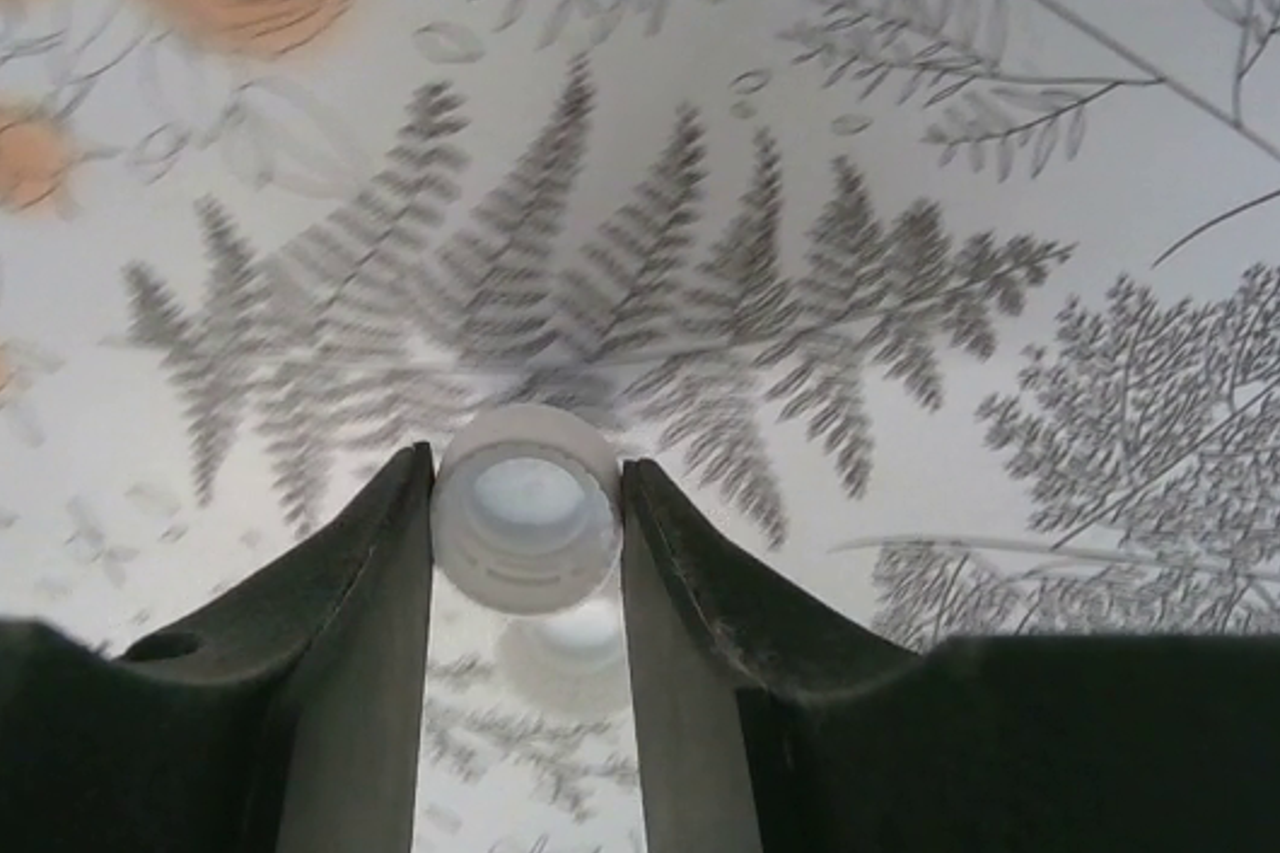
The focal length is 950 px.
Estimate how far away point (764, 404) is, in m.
0.166
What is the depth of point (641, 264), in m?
0.157
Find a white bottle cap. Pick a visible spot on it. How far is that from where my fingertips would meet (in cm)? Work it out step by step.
Where the fingertips would meet: pixel (529, 473), depth ≈ 14.9 cm
White bottle cap: pixel (522, 506), depth ≈ 14.9 cm
Forward = object depth - fingertip depth = 14.9 - 14.9 = 0.0 cm
Right of the fingertips ≈ -0.1 cm
Down from the fingertips ≈ 0.5 cm
Straight-line distance = √(forward² + right² + down²) = √(0.0² + (-0.1)² + 0.5²) = 0.5 cm
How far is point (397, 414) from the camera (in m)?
0.173
